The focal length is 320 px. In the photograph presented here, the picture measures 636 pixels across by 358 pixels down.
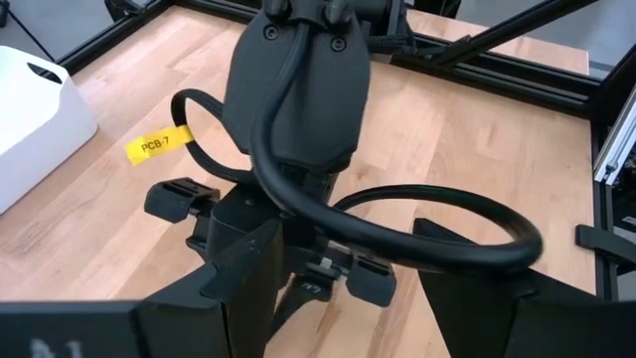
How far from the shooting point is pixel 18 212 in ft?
1.147

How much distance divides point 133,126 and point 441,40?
48.2 centimetres

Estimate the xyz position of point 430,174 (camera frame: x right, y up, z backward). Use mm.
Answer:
(133, 9, -388)

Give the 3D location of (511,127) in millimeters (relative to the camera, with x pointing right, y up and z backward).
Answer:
(260, 74, -435)

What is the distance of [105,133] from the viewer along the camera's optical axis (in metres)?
0.419

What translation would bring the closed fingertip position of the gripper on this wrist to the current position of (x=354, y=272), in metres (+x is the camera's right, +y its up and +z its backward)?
(0.012, -0.039, -0.097)

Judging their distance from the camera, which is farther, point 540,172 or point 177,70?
point 177,70

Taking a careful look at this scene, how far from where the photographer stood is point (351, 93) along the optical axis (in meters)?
0.128

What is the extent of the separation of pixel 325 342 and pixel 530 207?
272mm

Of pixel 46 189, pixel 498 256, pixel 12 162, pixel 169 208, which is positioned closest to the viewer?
pixel 498 256

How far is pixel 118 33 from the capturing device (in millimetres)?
530

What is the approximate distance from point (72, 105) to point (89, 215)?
13.3cm

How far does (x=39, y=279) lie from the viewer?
0.307 m

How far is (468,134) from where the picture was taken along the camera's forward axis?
427mm

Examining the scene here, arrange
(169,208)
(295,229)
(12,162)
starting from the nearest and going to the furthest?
1. (295,229)
2. (169,208)
3. (12,162)

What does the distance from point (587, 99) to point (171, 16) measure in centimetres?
68.3

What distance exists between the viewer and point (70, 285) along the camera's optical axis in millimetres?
305

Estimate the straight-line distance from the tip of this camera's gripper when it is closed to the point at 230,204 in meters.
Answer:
0.081

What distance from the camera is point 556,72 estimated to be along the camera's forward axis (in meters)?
0.474

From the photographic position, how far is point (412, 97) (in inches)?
18.32

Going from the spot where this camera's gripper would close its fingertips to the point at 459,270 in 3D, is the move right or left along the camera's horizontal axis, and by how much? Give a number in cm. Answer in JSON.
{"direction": "right", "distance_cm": 2.0}

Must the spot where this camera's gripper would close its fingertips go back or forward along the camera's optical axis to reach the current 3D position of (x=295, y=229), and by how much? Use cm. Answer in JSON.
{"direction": "forward", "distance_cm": 4.8}

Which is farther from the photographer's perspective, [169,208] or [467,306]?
[169,208]

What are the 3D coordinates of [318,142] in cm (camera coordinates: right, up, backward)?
(-0.1, 1.6, -13.1)

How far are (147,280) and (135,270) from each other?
18mm

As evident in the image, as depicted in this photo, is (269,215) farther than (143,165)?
No

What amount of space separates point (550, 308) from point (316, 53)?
0.113m
